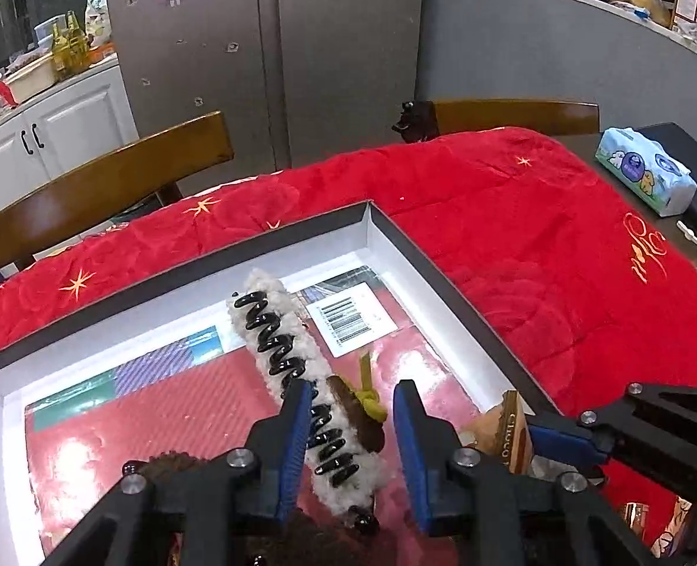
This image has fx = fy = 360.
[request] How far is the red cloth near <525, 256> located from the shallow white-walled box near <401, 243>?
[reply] I'd say 10.8 cm.
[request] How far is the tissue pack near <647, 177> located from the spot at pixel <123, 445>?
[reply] I'd say 57.3 cm.
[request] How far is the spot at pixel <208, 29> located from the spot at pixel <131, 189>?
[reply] I'd say 59.8 cm.
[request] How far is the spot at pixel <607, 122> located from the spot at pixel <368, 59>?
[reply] I'd say 70.7 cm.
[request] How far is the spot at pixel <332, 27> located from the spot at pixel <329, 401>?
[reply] I'd say 104.2 cm.
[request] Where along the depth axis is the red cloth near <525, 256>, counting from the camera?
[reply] Somewhere near 24.7 cm.
